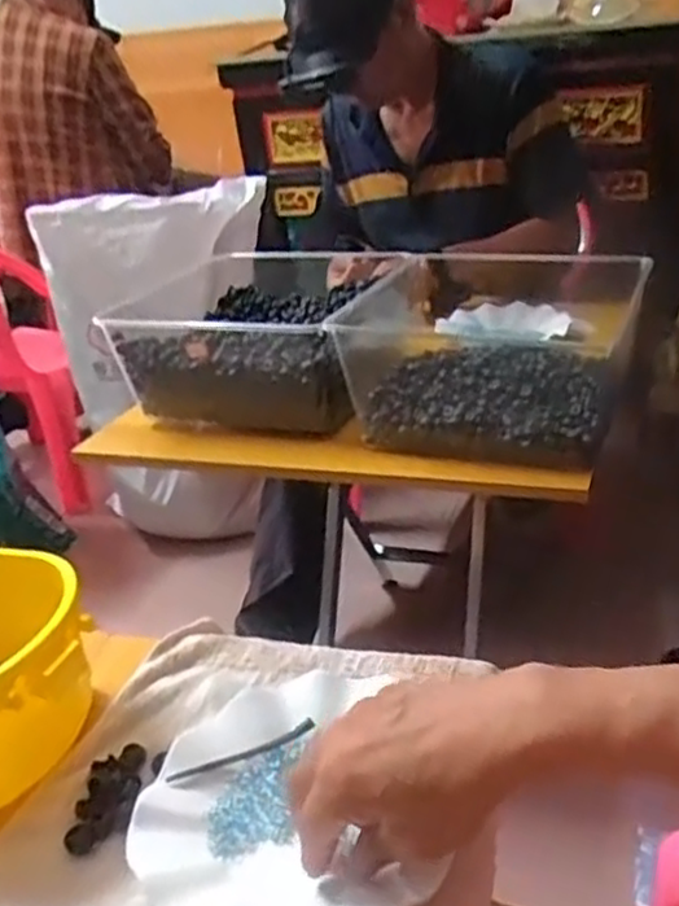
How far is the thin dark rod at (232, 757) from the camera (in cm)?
50.4
